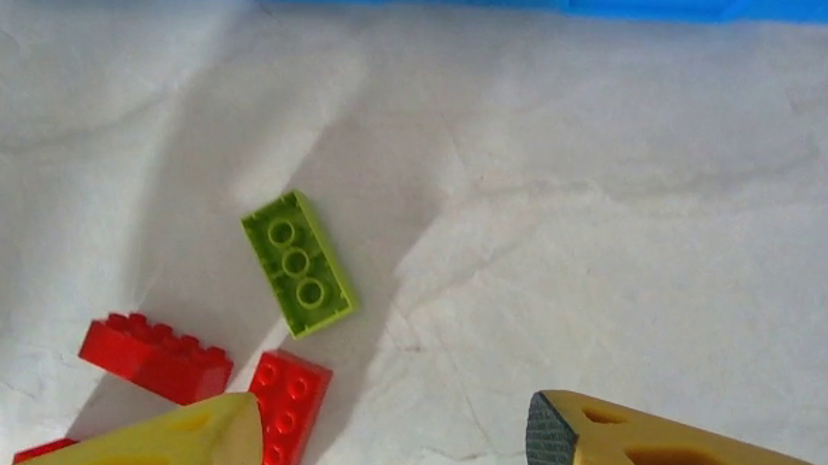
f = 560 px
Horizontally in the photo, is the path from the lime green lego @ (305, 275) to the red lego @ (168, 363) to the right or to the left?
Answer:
left
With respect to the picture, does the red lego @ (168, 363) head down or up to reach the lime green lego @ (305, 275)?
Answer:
up
